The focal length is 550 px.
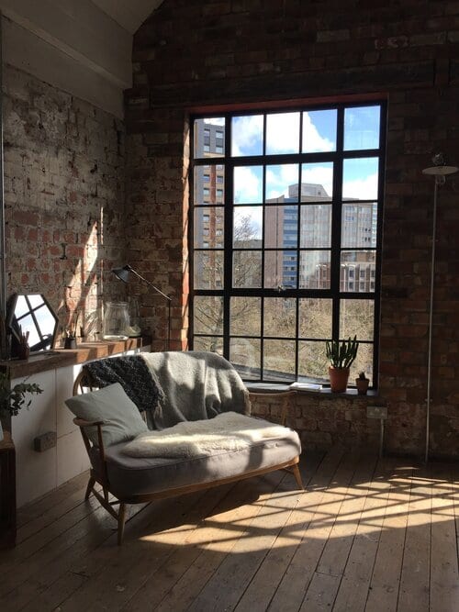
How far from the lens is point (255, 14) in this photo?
187 inches

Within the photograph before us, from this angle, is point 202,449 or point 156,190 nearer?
point 202,449

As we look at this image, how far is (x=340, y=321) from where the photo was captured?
195 inches

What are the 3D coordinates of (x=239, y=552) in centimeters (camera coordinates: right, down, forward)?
(5, 138, 309)

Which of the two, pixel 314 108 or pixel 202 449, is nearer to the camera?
pixel 202 449

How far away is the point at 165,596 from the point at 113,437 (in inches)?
45.5

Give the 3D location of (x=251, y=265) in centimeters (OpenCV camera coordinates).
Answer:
(21, -38, 516)

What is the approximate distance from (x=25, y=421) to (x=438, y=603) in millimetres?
2630

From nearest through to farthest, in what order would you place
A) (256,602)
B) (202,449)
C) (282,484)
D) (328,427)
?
(256,602) < (202,449) < (282,484) < (328,427)

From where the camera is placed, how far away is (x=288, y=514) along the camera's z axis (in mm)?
3582

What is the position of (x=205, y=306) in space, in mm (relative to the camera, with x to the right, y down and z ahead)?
(-233, 0, 5309)

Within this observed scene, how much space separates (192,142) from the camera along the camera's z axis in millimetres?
5250

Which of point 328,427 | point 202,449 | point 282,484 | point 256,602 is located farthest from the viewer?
point 328,427

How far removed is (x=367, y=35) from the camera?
4.52 m

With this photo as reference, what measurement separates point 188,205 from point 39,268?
5.35ft

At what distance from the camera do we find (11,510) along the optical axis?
314 centimetres

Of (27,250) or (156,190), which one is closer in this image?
(27,250)

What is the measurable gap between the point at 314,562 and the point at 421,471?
5.66 feet

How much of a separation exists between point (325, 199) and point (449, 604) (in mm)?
3301

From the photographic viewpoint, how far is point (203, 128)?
17.1ft

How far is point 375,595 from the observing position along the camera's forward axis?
2.70 metres

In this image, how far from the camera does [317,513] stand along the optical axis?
11.8ft

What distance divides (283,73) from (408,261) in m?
1.92
